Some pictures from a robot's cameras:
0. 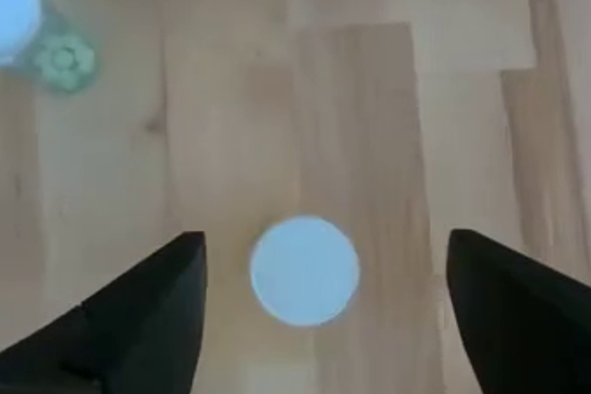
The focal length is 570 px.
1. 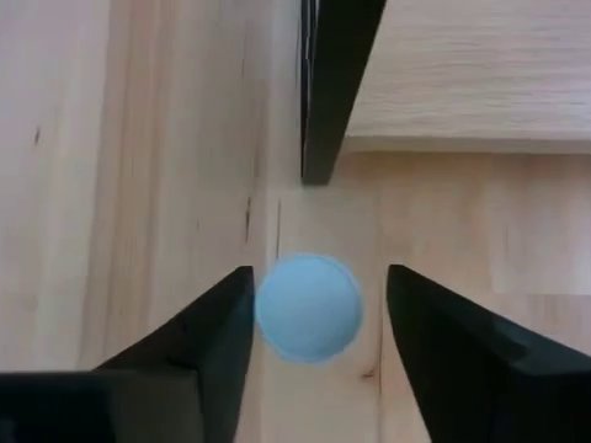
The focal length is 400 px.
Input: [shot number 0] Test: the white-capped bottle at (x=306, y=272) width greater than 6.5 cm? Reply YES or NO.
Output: NO
